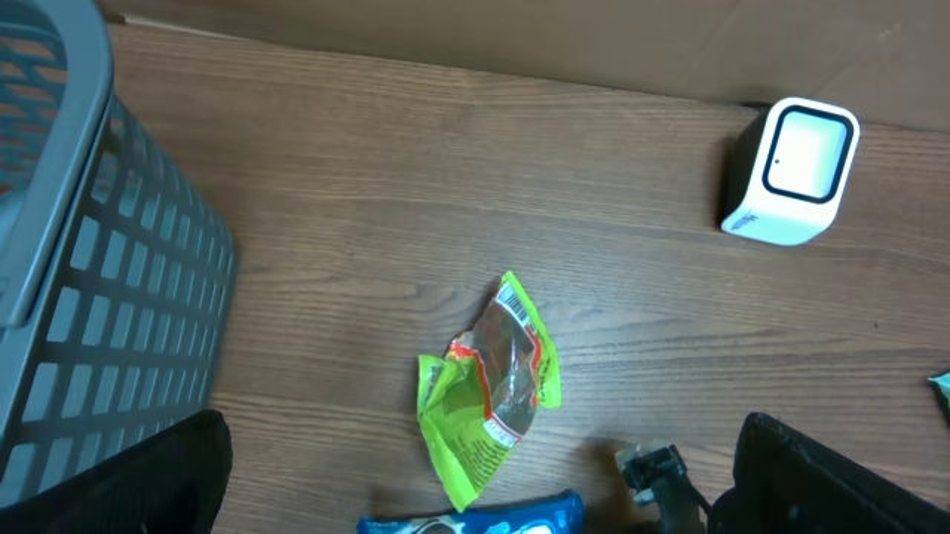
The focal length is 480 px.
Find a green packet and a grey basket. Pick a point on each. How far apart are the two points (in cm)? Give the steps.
Green packet: at (486, 384), depth ~ 40.7 cm
Grey basket: at (116, 246), depth ~ 27.4 cm
Gap across the image ~ 24.1 cm
Depth gap = 40.7 - 27.4 = 13.3 cm
Total distance = sqrt(gap across the image**2 + depth gap**2) = sqrt(24.1**2 + 13.3**2) = 27.5 cm
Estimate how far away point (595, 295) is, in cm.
48.9
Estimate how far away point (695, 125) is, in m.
0.543
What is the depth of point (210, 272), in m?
0.407
